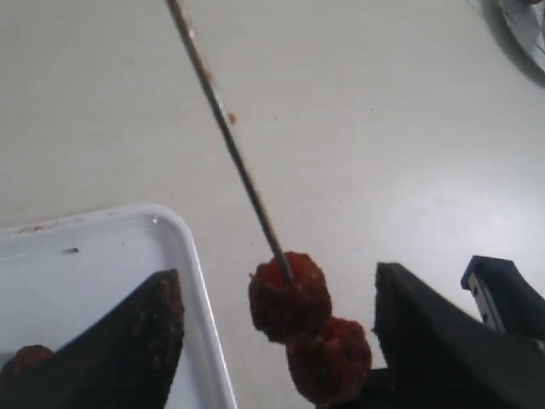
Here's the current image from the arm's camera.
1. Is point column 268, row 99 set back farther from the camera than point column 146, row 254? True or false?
true
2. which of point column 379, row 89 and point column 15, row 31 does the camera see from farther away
point column 379, row 89
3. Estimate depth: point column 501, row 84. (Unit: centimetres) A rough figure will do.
50 cm
